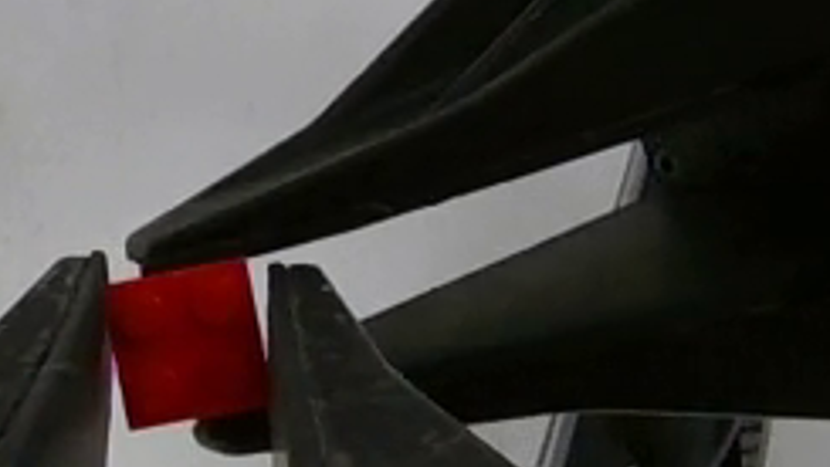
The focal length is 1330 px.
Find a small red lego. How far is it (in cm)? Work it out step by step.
Position in the image: (184, 340)
Opposite edges: (172, 271), (201, 417)
Size in the image = √((201 − 172)² + (417 − 271)²) = 149 px
Actual size ≈ 1.6 cm
Distance from the camera = focal length × actual size / size in the image = 1330 × 1.6 / 149 = 14.3 cm
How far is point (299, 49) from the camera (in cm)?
50.4
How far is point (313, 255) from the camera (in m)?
0.478
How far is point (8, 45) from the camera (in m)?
0.425
